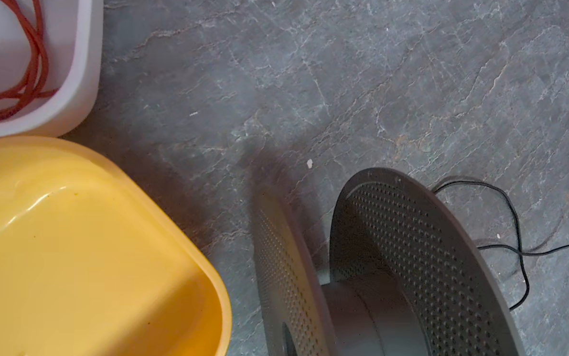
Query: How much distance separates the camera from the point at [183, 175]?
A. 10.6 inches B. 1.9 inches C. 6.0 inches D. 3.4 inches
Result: A
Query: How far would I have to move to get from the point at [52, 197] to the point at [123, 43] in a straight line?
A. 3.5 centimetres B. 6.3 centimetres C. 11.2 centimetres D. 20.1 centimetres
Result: C
